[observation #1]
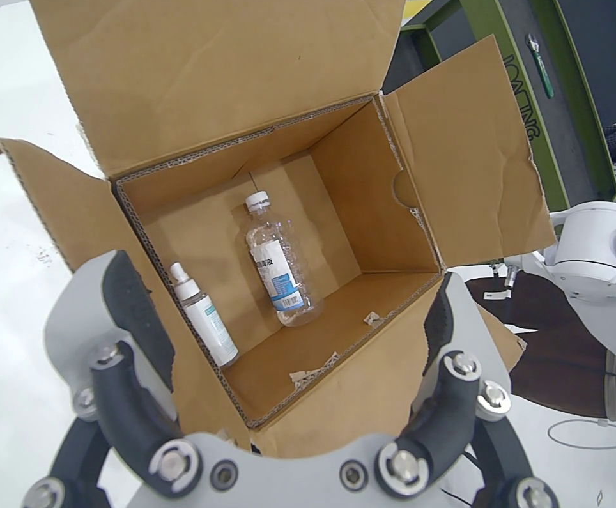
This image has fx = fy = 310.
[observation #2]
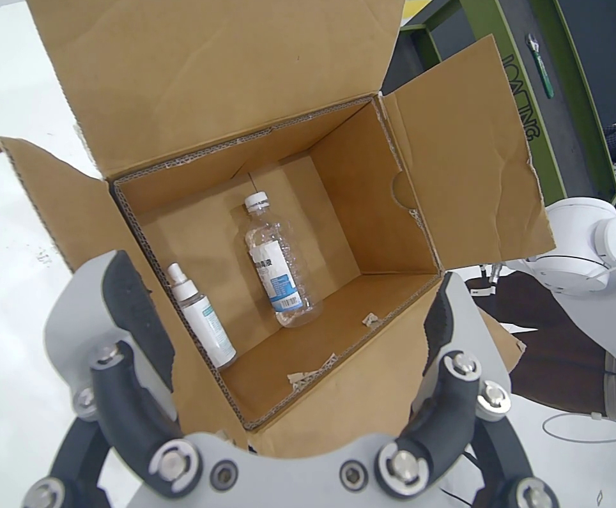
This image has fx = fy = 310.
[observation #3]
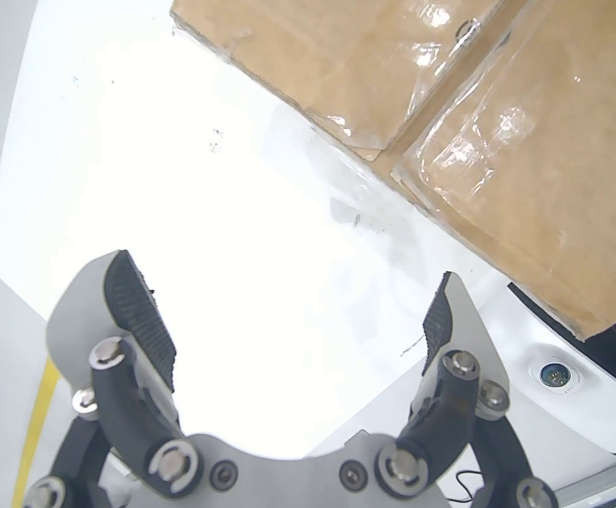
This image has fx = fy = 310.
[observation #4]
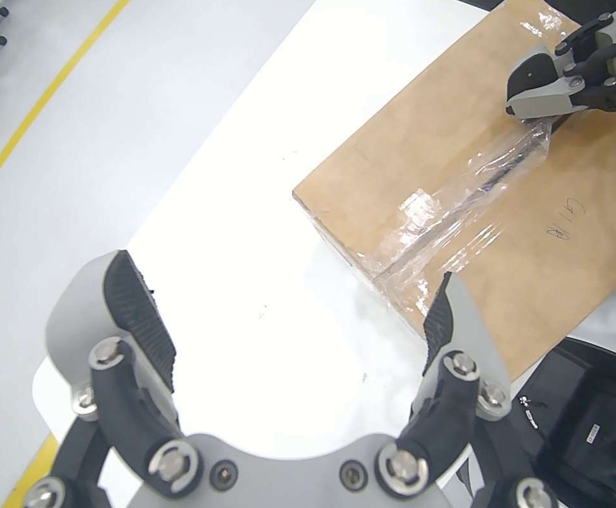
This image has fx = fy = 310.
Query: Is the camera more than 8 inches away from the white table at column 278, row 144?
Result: yes
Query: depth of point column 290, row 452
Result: 16 inches
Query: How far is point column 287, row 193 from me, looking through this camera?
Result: 19 inches
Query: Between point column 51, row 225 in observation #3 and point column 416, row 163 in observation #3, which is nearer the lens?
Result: point column 416, row 163 in observation #3
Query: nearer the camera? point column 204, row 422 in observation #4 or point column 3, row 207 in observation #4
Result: point column 204, row 422 in observation #4
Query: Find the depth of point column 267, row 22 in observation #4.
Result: 54 inches
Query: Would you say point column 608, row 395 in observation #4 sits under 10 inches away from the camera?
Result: no
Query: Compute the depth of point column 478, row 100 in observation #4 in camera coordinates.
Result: 11 inches
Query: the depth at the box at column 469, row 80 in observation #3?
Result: 5 inches
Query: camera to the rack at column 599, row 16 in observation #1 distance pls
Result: 31 inches
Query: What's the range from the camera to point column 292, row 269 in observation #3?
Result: 13 inches
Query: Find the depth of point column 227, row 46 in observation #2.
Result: 8 inches
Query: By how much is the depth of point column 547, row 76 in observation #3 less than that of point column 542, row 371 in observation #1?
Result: 24 inches
